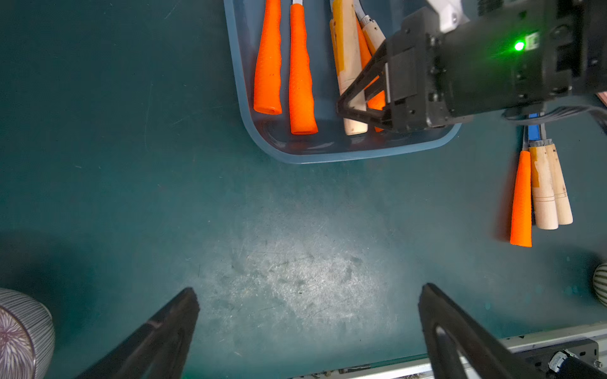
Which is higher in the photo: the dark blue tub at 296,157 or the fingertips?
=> The dark blue tub at 296,157.
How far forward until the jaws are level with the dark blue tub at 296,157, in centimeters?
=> Roughly 12.2 cm.
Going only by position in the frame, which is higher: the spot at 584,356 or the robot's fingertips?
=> The robot's fingertips.
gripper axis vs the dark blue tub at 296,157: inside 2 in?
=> yes
